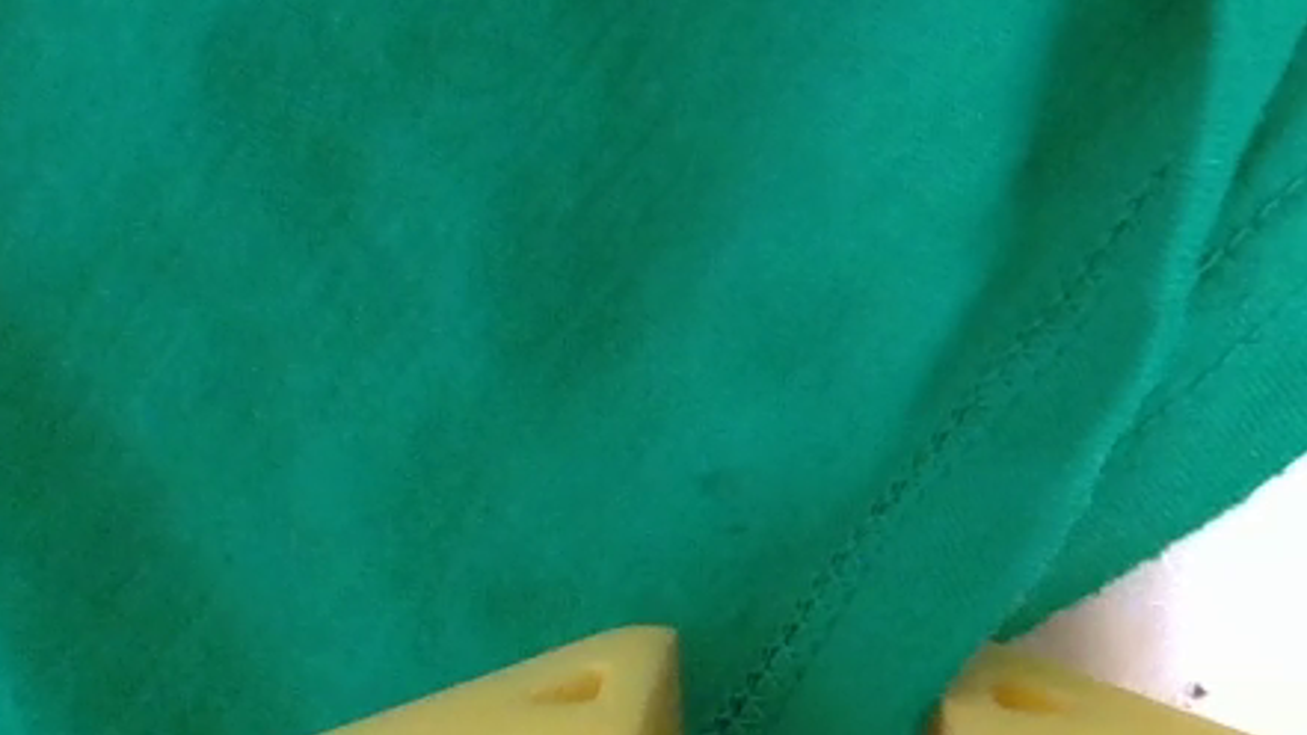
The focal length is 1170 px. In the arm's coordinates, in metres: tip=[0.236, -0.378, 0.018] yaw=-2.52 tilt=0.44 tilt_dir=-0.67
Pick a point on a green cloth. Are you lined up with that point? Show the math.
Green cloth: at (754, 99)
Spot straight below the gripper: (799, 690)
Error right in the image ≈ -0.003 m
Error up in the image ≈ 0.047 m
Image right, in the arm's axes = (cos(yaw), sin(yaw)) = (cos(-2.52), sin(-2.52)) = (-0.813, -0.582)
Image up, in the arm's axes = (-sin(yaw), cos(yaw)) = (0.582, -0.813)
Move = error right × image right + error up × image up = -0.003 × (-0.813, -0.582) + 0.047 × (0.582, -0.813) = (0.030, -0.036) m
Goal = tip + move = (0.236, -0.378) + (0.030, -0.036) = (0.266, -0.414) m
Distance to move = √(0.030² + (-0.036)²) = 0.047 m
Lined up (within 0.02 m)? 0.047 ≥ 0.02, so no
